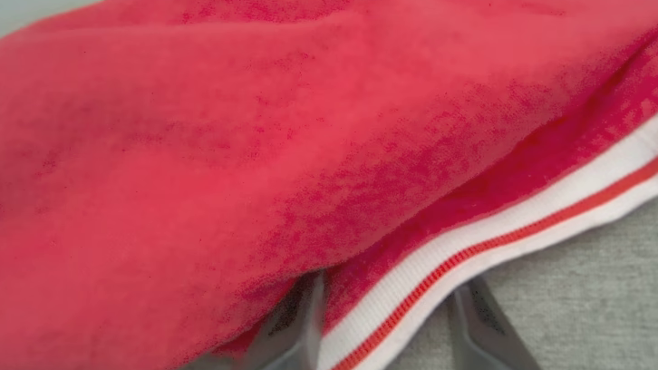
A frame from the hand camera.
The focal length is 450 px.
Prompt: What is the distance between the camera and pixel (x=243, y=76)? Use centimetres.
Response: The depth is 11.0 cm.

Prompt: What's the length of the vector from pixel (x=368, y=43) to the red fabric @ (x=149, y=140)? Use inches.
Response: My estimate is 2.2 in.

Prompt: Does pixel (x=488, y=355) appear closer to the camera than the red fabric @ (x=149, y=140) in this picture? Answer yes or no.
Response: Yes

